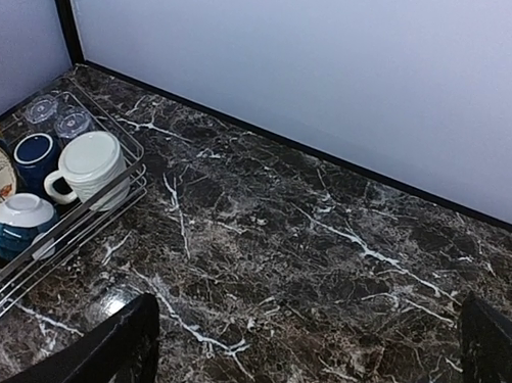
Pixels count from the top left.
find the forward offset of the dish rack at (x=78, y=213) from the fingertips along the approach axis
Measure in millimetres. Roughly 238 mm
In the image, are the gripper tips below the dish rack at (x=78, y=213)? Yes
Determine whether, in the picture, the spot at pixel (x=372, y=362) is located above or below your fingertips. Below
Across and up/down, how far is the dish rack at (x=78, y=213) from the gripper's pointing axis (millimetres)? Left: 297 mm; down: 157 mm
